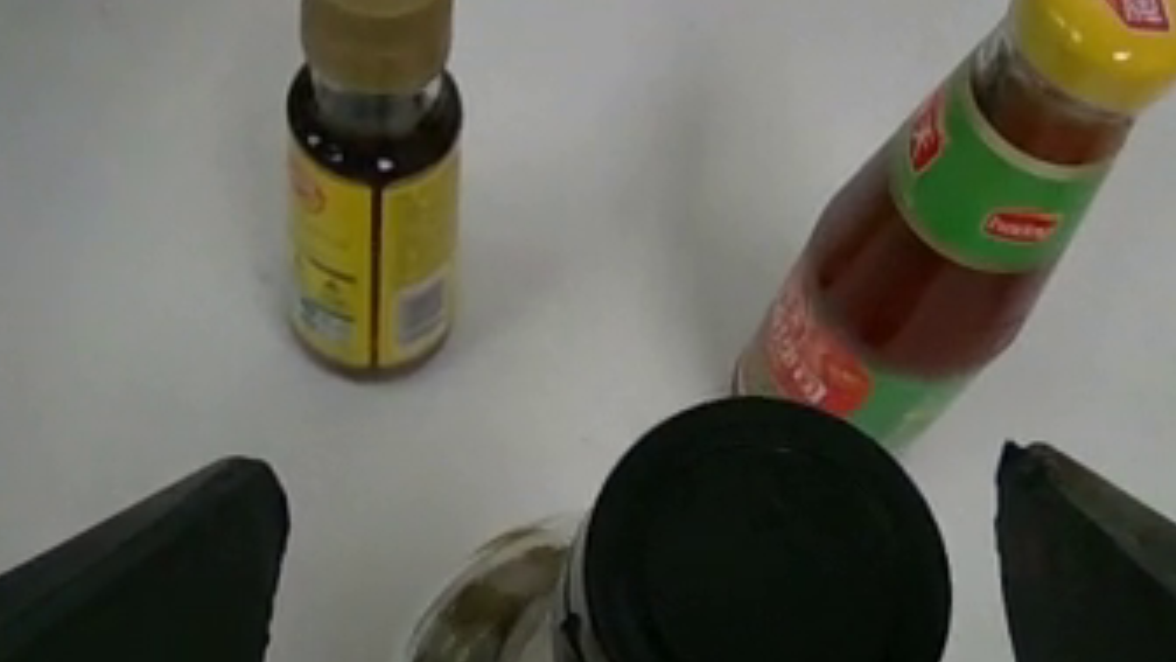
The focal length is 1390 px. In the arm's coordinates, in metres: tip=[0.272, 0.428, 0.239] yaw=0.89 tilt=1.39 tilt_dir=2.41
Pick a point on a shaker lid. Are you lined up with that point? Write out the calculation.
Shaker lid: pixel (761, 562)
Going straight down, the gripper lands at: (637, 486)
Error right in the image ≈ 0.003 m
Error up in the image ≈ -0.018 m
Image right, in the arm's axes = (cos(yaw), sin(yaw)) = (cos(0.89), sin(0.89)) = (0.629, 0.777)
Image up, in the arm's axes = (-sin(yaw), cos(yaw)) = (-0.777, 0.629)
Move = error right * image right + error up * image up = 0.003 * (0.629, 0.777) + (-0.018) * (-0.777, 0.629) = (0.016, -0.009) m
Target = tip + move = (0.272, 0.428) + (0.016, -0.009) = (0.288, 0.419) m
Distance to move = sqrt(0.016^2 + (-0.009)^2) = 0.018 m
Lined up (within 0.02 m)? 0.018 < 0.02, so yes
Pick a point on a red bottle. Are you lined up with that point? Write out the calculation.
Red bottle: pixel (932, 253)
Going straight down, the gripper lands at: (637, 486)
Error right in the image ≈ 0.078 m
Error up in the image ≈ 0.089 m
Image right, in the arm's axes = (cos(yaw), sin(yaw)) = (cos(0.89), sin(0.89)) = (0.629, 0.777)
Image up, in the arm's axes = (-sin(yaw), cos(yaw)) = (-0.777, 0.629)
Move = error right * image right + error up * image up = 0.078 * (0.629, 0.777) + 0.089 * (-0.777, 0.629) = (-0.020, 0.117) m
Target = tip + move = (0.272, 0.428) + (-0.020, 0.117) = (0.252, 0.545) m
Distance to move = sqrt((-0.020)^2 + 0.117^2) = 0.119 m
Lined up (within 0.02 m)? 0.119 >= 0.02, so no
